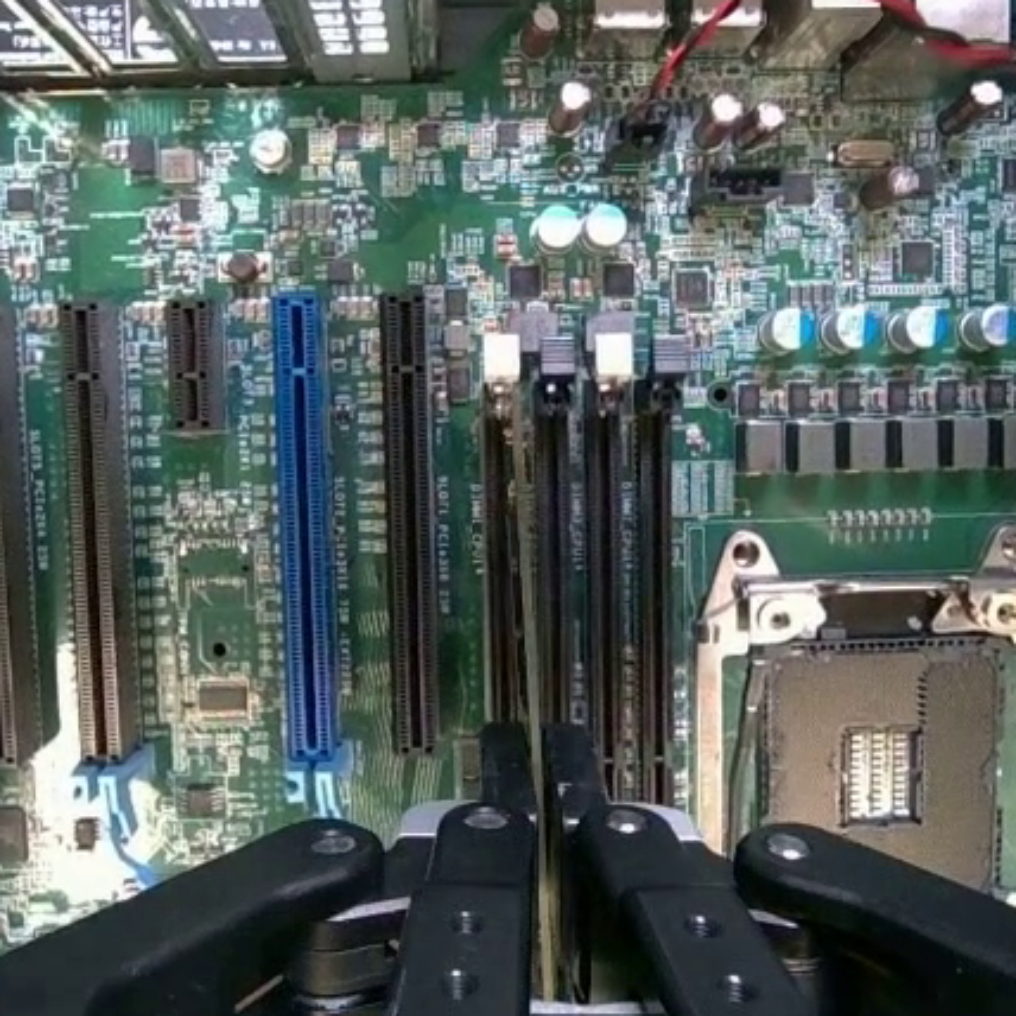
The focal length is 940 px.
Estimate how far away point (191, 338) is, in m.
0.180
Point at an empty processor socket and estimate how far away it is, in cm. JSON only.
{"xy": [877, 734], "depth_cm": 19.3}
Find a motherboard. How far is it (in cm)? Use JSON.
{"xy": [295, 176], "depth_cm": 18.6}
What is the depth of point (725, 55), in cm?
18.3
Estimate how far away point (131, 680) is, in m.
0.188
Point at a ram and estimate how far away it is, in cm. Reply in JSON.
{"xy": [530, 627], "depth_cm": 18.6}
